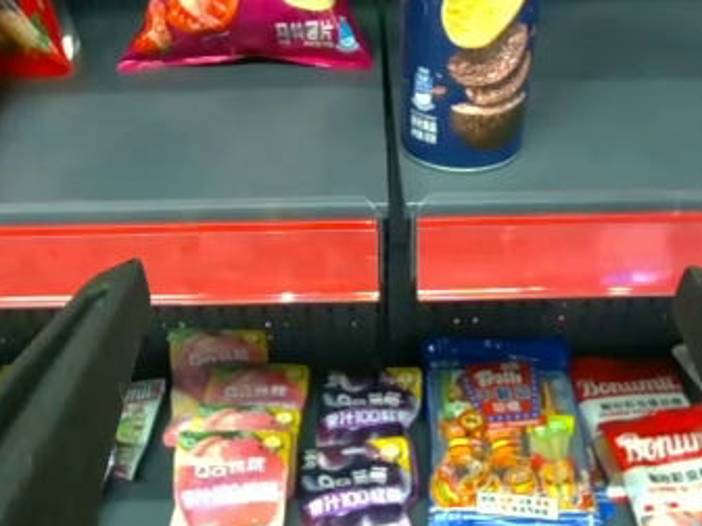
1. Say the depth of the spot at pixel [661, 305]. Use cm. Just the number.
76.2
2. Tell me how far it is between the spot at pixel [228, 261] and the spot at pixel [314, 7]. Use cm. Just the number.
20.2
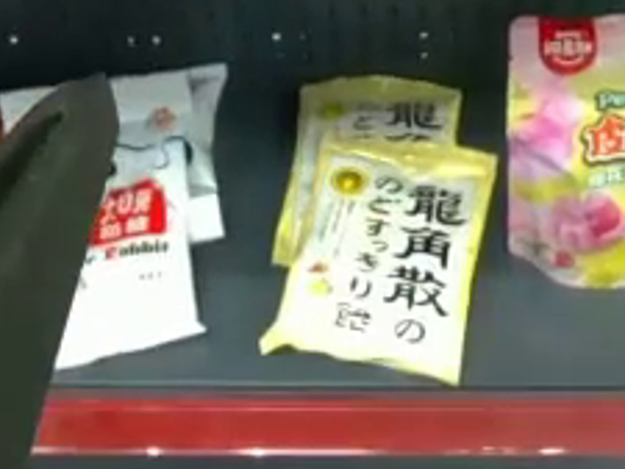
3. Say the depth of the spot at pixel [620, 420]. Use cm. Just the number.
59.0
4. Tell me how far it is between the spot at pixel [579, 181] and the spot at pixel [620, 420]. Use cm. Just the number.
15.8
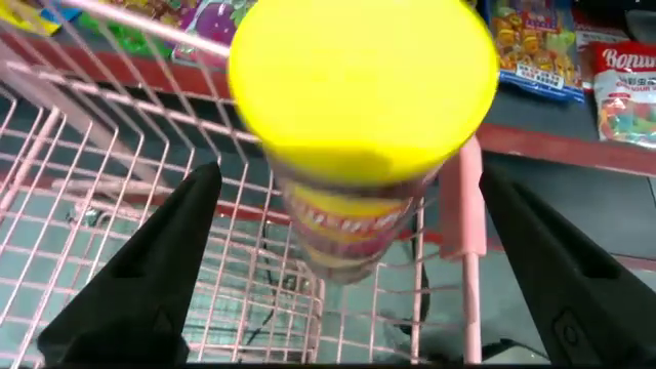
5. Say the depth of the spot at pixel [315, 167]. Use cm. Just the number.
8.3
6. Tell me how far it is between the spot at pixel [290, 176] and the spot at pixel [510, 309]. Use cm. Just the number.
105.6
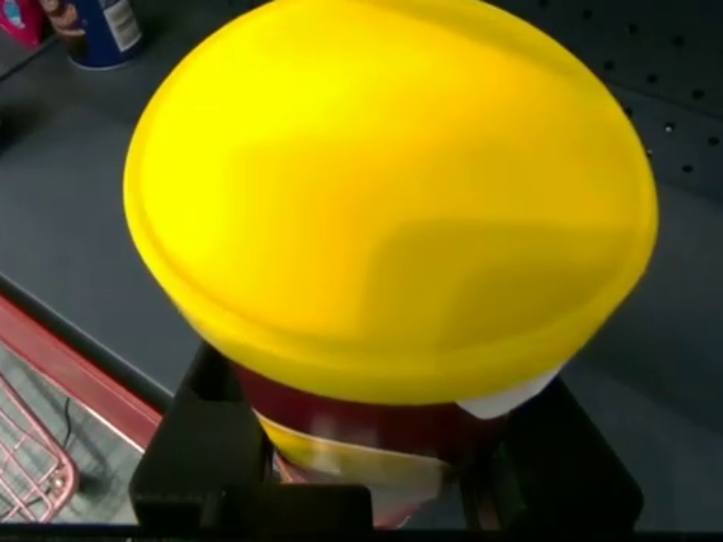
7. Say the depth of the spot at pixel [85, 357]. Use cm. Just the number.
26.4
8. Tell me how far it is between the spot at pixel [692, 482] and the spot at pixel [42, 398]. Use cm. Just the number.
129.7
